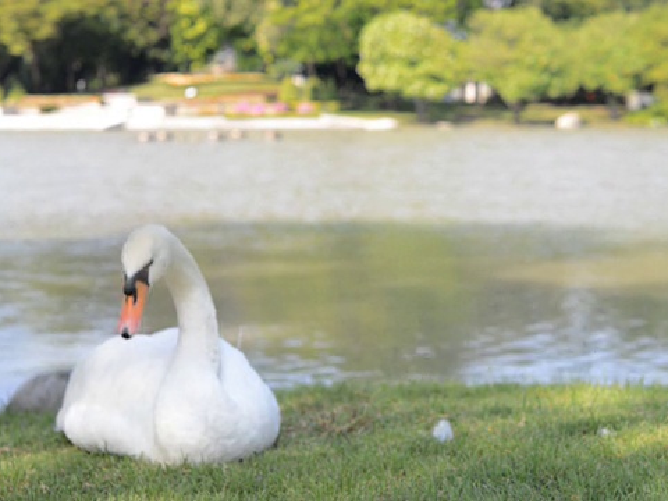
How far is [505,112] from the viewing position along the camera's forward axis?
210 feet

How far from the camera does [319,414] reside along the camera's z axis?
227 inches

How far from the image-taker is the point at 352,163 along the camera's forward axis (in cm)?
3146

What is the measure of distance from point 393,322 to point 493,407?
461 centimetres

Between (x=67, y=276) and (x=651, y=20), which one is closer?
(x=67, y=276)

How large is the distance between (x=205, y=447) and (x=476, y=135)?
43187 mm

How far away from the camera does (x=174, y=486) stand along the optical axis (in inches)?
171

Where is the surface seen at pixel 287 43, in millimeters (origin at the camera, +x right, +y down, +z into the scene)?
(-2206, -9791, 62044)

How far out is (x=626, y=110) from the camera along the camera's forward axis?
213 feet

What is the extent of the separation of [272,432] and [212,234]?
12169mm

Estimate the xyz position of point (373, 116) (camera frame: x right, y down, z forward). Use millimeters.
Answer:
(1775, -6010, 58473)

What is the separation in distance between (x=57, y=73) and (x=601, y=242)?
5998 centimetres

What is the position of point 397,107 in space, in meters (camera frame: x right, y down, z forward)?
(3.20, -7.21, 65.99)

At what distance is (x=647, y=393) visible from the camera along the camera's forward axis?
6.36m

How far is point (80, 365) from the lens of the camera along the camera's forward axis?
551 centimetres

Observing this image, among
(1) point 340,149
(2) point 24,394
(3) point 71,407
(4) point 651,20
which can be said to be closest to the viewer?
(3) point 71,407

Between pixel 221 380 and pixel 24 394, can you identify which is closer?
pixel 221 380

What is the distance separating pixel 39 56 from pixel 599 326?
61215 millimetres

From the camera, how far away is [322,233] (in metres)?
17.2

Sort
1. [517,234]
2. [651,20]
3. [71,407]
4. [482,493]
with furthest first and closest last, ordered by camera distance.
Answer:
[651,20], [517,234], [71,407], [482,493]

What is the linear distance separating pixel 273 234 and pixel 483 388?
1039 cm

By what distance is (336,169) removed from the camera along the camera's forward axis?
29421 mm

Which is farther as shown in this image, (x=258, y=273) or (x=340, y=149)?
(x=340, y=149)
